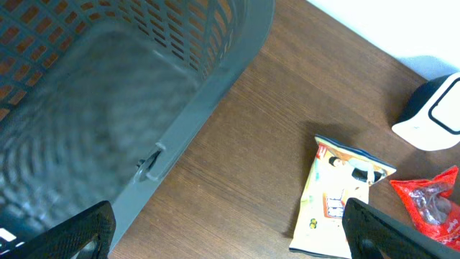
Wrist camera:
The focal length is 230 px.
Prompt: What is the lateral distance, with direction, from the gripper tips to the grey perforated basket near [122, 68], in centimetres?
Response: left: 18.4 centimetres

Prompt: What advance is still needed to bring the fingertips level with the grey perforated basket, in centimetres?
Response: 32.6 centimetres

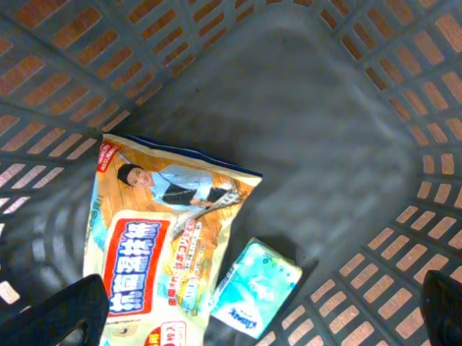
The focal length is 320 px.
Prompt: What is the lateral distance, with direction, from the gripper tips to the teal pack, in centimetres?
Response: left: 1.0 centimetres

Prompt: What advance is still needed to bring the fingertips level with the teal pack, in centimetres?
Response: 14.1 centimetres

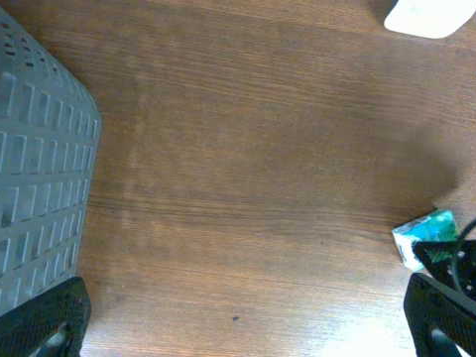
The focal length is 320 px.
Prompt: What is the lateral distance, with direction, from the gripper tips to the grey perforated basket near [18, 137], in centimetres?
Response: left: 15.9 centimetres

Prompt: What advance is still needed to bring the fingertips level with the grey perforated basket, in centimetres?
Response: 13.8 centimetres

